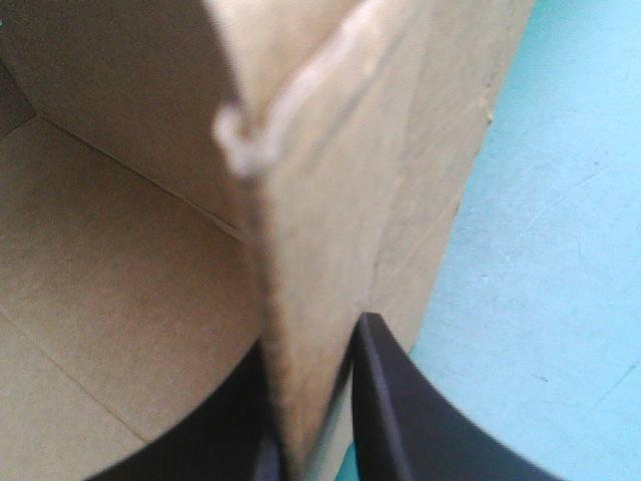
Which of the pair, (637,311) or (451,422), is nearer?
(451,422)

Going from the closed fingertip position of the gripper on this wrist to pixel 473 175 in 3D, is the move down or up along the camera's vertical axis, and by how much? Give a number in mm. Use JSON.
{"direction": "up", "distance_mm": 55}

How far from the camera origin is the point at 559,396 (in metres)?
0.207

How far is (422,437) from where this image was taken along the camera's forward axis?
0.230 ft

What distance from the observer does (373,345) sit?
3.93 inches

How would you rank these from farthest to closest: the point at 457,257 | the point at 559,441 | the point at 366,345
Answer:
1. the point at 457,257
2. the point at 559,441
3. the point at 366,345

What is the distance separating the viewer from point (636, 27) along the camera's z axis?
0.316m

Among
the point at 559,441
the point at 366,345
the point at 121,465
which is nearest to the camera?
the point at 121,465

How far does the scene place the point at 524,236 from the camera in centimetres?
24.7

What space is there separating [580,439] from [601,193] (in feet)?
0.402

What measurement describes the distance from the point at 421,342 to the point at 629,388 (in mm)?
85

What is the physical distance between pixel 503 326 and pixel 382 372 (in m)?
0.155

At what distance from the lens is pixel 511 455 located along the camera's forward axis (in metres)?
0.066

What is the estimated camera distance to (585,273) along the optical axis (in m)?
0.234

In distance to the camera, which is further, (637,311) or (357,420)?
(637,311)

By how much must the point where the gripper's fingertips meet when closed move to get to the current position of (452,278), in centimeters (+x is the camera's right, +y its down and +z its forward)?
(6.3, -0.3, 11.7)

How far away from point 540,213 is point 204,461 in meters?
0.231

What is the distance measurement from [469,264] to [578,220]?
60 millimetres

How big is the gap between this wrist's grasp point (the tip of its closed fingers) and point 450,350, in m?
0.117

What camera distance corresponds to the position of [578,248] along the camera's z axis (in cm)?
24.1

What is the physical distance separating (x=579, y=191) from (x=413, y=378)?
21.1 centimetres

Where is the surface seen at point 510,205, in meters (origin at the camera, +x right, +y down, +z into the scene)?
(0.099, -0.006, 0.257)

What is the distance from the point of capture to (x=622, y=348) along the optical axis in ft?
0.705

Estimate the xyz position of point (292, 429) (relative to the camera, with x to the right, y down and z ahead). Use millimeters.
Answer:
(-5, 38, 88)

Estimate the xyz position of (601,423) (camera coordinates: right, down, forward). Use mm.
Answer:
(113, 83, 200)

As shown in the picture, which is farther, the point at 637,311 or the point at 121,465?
the point at 637,311

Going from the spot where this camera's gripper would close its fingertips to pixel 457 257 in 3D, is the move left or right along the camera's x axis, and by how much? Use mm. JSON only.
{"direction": "right", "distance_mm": 67}
